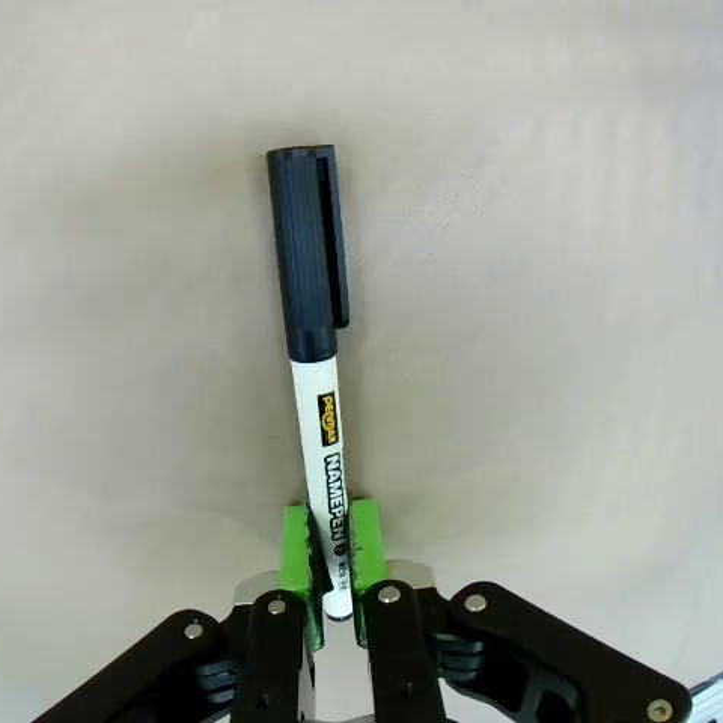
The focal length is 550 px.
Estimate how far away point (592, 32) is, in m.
0.11
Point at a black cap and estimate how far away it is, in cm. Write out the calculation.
Position in the image: (303, 181)
Endpoints: (300, 148), (321, 361)
Size in pixels = √((321 − 300)² + (361 − 148)²) = 214 px
True size ≈ 4.7 cm
Distance from the camera = focal length × true size ÷ size in pixels = 550 × 4.7 ÷ 214 = 12.1 cm
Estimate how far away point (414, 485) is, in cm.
15.4
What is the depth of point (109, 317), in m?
0.14
